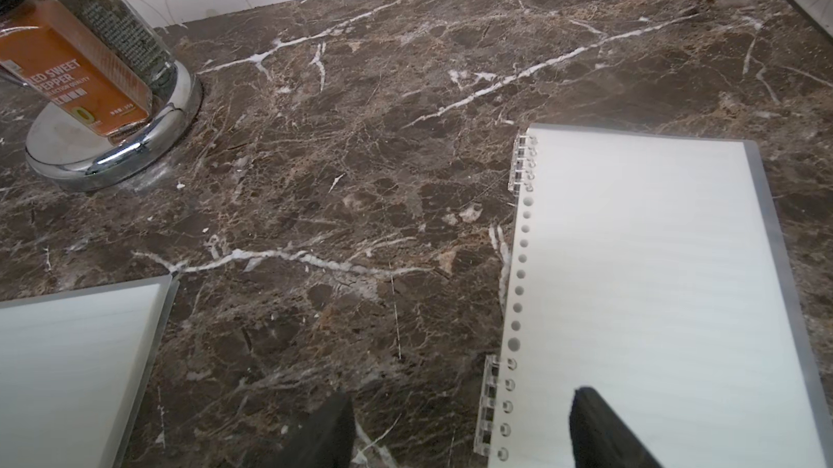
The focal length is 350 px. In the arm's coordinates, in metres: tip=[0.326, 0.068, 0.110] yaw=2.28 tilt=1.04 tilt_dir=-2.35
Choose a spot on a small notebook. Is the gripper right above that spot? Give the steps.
Small notebook: pixel (651, 305)
Spot straight below the gripper: (489, 424)
Error right in the picture ~ 0.092 m
Error up in the picture ~ 0.054 m
Picture right, in the arm's axes = (cos(yaw), sin(yaw)) = (cos(2.28), sin(2.28)) = (-0.651, 0.759)
Picture up, in the arm's axes = (-sin(yaw), cos(yaw)) = (-0.759, -0.651)
Move = error right * picture right + error up * picture up = 0.092 * (-0.651, 0.759) + 0.054 * (-0.759, -0.651) = (-0.101, 0.035) m
Target = tip + move = (0.326, 0.068) + (-0.101, 0.035) = (0.225, 0.103) m
Length of the move = sqrt((-0.101)**2 + 0.035**2) = 0.107 m
Lined up (within 0.02 m)? 0.107 >= 0.02, so no
